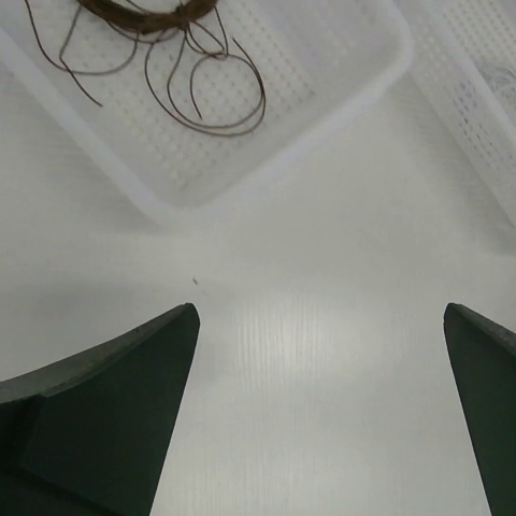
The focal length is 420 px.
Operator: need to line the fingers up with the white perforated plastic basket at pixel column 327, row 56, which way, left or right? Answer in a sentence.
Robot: Relative to the gripper, the white perforated plastic basket at pixel column 327, row 56 is on the right.
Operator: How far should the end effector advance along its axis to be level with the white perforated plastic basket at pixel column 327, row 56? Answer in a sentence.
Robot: For the fingertips to be even with the white perforated plastic basket at pixel column 327, row 56, the arm must advance 0.335 m.
